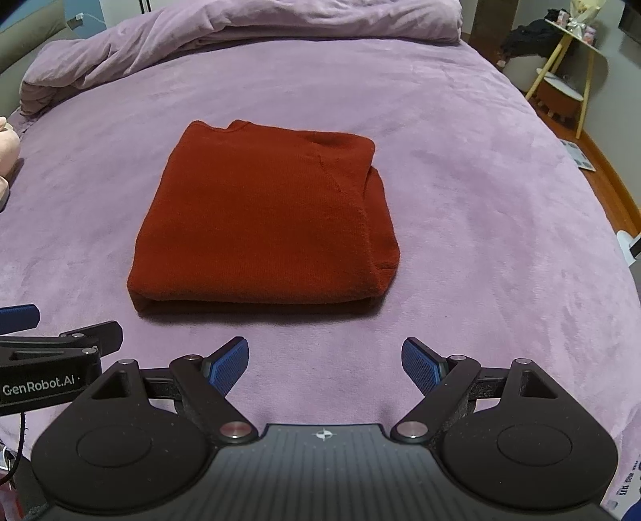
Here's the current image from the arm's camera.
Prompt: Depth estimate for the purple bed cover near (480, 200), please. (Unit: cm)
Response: Around 30.6 centimeters.

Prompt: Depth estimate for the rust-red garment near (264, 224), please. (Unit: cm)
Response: Around 23.7 centimeters.

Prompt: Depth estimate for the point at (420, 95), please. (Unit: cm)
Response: Around 43.4 centimeters.

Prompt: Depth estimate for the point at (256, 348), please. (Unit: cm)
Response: Around 22.6 centimeters.

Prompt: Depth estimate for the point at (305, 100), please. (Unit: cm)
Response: Around 42.3 centimeters.

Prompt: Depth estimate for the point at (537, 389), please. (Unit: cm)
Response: Around 7.0 centimeters.

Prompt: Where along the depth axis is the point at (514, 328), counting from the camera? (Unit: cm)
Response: Around 22.1 centimeters.

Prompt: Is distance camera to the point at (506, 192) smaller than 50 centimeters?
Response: Yes.

